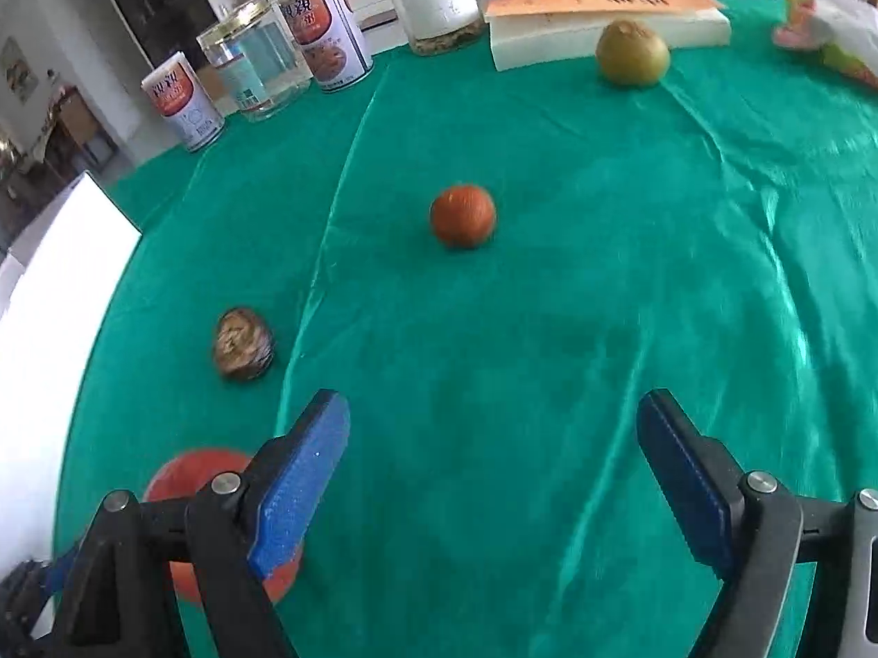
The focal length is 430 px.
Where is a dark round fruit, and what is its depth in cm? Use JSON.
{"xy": [462, 214], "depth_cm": 19.3}
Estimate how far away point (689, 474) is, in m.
0.077
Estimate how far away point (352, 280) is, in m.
0.216
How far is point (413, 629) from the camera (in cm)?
11.2
